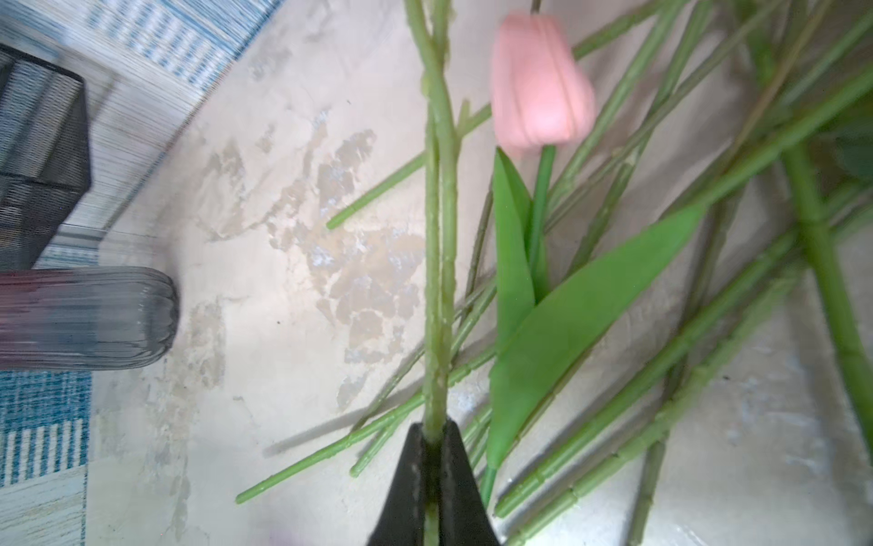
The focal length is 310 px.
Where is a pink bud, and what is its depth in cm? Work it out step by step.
Pixel: (538, 85)
Endpoints: (490, 91), (587, 78)
Size in pixels = sqrt((587 - 490)^2 + (91 - 78)^2) = 98 px
Real size: about 3.1 cm
Depth = focal length * real size / size in pixels = 310 * 3.1 / 98 = 9.8 cm
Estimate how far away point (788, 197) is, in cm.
9.9
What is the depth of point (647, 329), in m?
0.116
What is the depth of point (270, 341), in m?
0.244
